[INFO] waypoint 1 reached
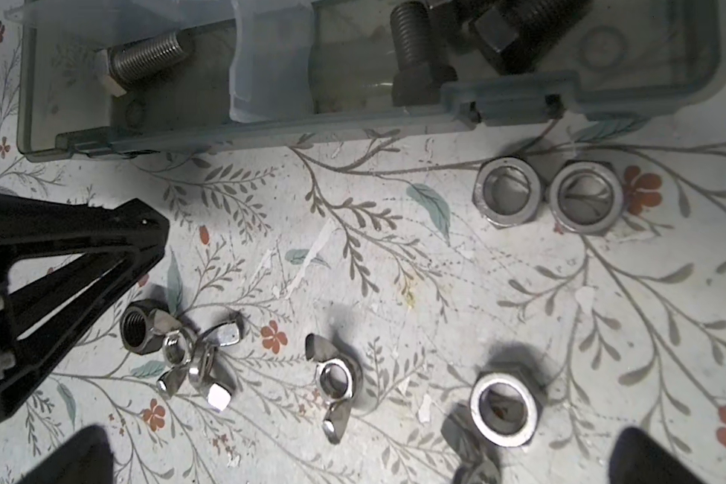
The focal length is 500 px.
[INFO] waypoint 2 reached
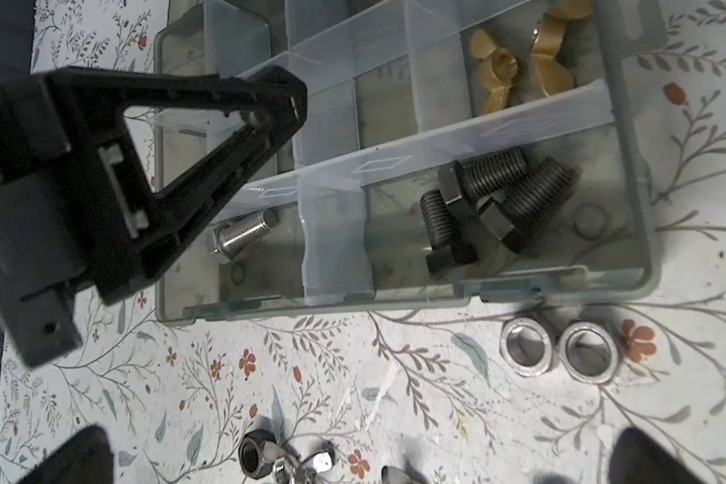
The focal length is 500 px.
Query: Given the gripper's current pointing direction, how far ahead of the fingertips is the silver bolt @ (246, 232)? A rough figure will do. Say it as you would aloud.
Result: Twenty-two centimetres
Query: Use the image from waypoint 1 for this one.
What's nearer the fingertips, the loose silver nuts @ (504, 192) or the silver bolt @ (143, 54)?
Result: The loose silver nuts
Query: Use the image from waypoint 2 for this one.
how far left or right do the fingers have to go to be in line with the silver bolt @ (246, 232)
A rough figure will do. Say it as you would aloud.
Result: Seven centimetres to the left
